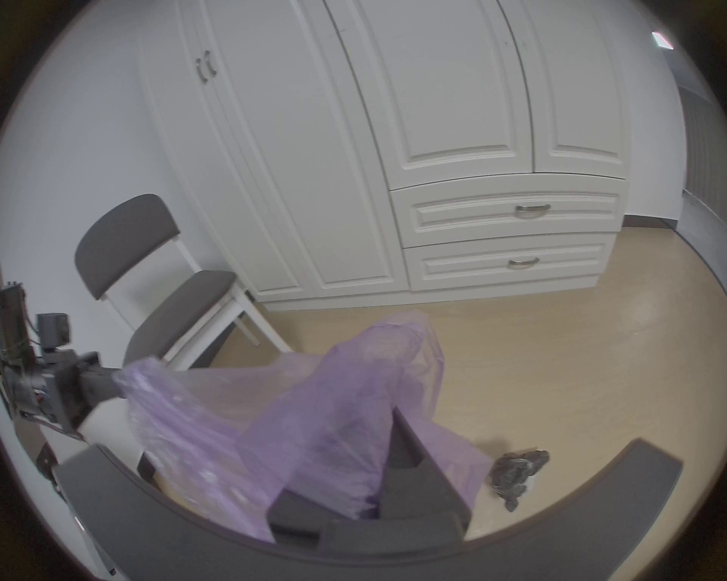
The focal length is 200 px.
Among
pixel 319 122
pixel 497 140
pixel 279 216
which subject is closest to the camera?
pixel 497 140

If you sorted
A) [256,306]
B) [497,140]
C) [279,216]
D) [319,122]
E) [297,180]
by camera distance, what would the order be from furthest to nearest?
1. [256,306]
2. [279,216]
3. [297,180]
4. [319,122]
5. [497,140]

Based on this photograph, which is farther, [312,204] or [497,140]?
[312,204]

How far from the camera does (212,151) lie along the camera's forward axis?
0.470 m

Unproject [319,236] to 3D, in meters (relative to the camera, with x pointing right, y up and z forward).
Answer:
(-0.149, 0.187, 0.641)

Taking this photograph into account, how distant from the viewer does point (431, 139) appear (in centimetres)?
38.6

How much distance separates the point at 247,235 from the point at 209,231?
0.232 meters

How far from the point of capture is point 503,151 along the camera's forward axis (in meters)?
0.356

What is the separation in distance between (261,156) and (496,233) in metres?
0.736

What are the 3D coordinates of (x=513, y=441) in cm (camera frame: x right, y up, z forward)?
(35.7, -35.5, 31.9)

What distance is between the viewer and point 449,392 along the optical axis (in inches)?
18.78

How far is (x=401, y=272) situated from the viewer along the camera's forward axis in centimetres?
67.3

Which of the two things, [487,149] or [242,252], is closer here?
[487,149]

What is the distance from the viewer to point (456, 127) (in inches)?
13.85

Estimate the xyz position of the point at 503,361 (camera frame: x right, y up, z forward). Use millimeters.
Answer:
(411, -204, 482)

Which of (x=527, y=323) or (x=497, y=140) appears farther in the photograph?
(x=527, y=323)

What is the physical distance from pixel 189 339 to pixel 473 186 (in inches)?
30.01

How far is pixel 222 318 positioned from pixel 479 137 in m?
0.745

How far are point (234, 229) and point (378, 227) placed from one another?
0.577 m

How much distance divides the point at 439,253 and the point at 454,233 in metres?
0.081

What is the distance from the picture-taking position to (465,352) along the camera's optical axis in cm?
54.9

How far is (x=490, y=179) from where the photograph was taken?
0.405m

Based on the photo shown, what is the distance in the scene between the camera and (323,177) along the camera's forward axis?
503mm
